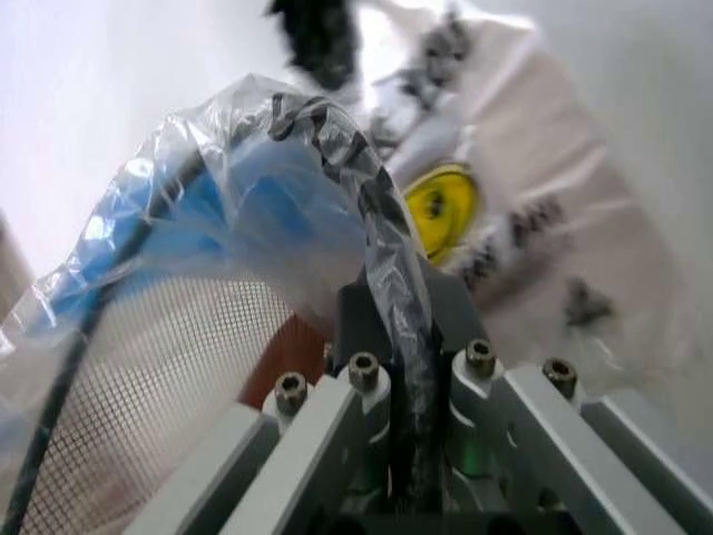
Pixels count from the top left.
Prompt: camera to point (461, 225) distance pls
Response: 34.8 cm.

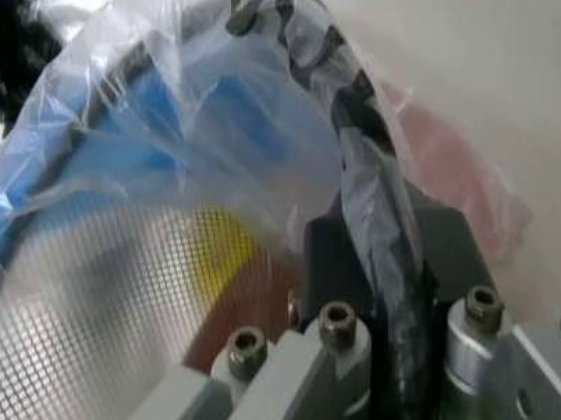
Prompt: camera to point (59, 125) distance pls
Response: 17.8 cm.

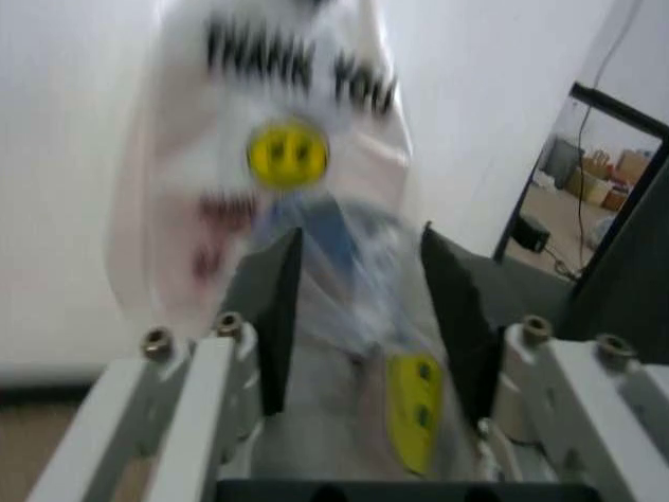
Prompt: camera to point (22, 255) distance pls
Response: 42.2 cm.

